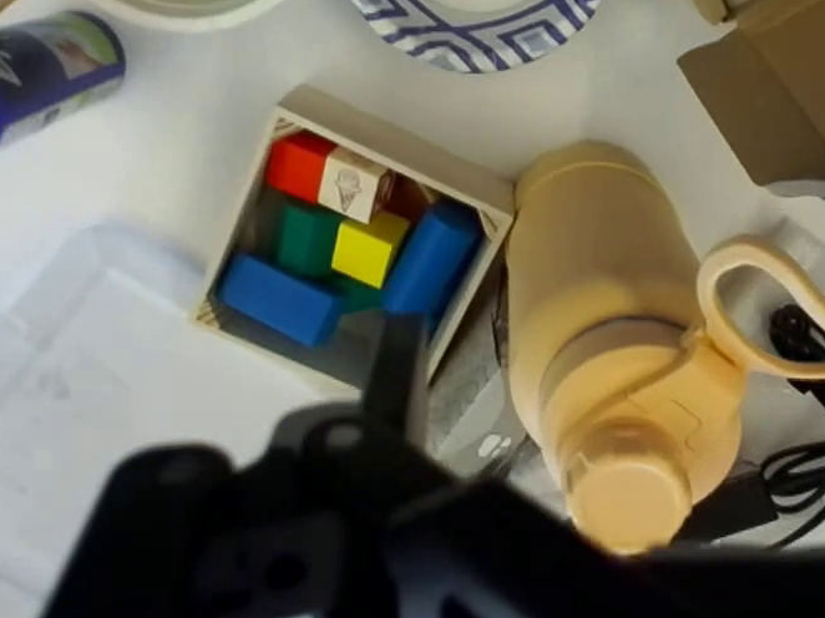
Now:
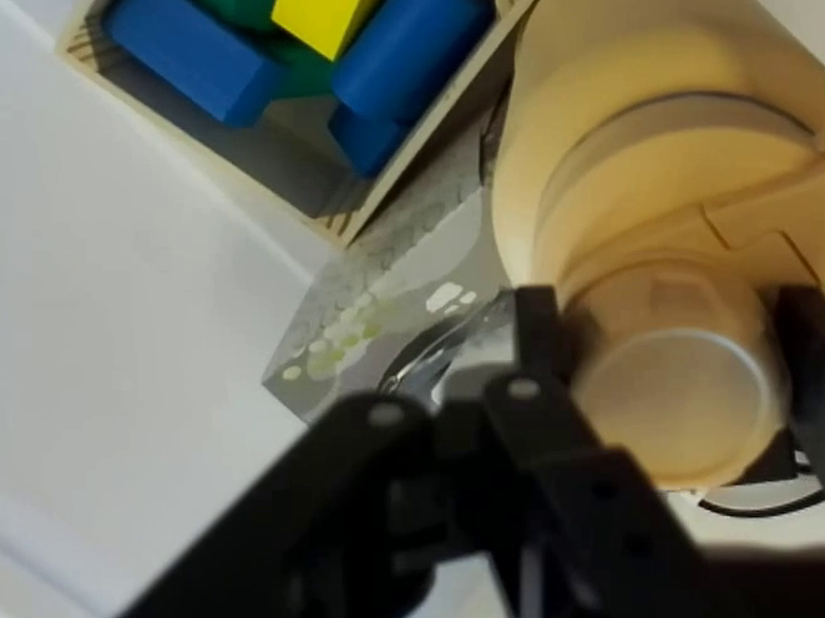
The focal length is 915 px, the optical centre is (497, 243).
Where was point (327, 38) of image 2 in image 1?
[373, 274]
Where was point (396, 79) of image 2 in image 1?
[427, 292]
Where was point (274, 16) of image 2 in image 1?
[334, 265]
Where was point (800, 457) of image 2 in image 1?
[783, 503]
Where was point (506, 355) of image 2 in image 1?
[538, 479]
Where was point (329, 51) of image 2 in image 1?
[376, 282]
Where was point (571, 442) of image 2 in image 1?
on the gripper
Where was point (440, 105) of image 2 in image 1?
[461, 306]
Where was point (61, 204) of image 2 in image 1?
[203, 423]
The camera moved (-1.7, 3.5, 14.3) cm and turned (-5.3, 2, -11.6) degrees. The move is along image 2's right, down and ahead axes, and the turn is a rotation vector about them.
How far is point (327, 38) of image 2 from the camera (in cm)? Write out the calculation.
Same point in image 1: (373, 274)
Lens distortion: small
Without the rotation = (373, 274) rotated by (5.3, -2, 11.6) degrees = (345, 161)
Shift in y = 161 - 38 = 123 px
Pixels from centre = 161 - 243 = -82 px
Depth = (focal length · move down - pixels from centre · move ahead) / shift = (915 · 3.5 - (-82) · 14.3) / 123 = (3202.5 - (-1172.6)) / 123 = 4375.1 / 123 = 35.6 cm
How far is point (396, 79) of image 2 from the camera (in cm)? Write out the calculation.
Same point in image 1: (427, 292)
Lens distortion: small
Without the rotation = (427, 292) rotated by (5.3, -2, 11.6) degrees = (395, 190)
Shift in y = 190 - 79 = 111 px
Pixels from centre = 190 - 243 = -53 px
Depth = (focal length · move down - pixels from centre · move ahead) / shift = (915 · 3.5 - (-53) · 14.3) / 111 = (3202.5 - (-757.9)) / 111 = 3960.4 / 111 = 35.7 cm
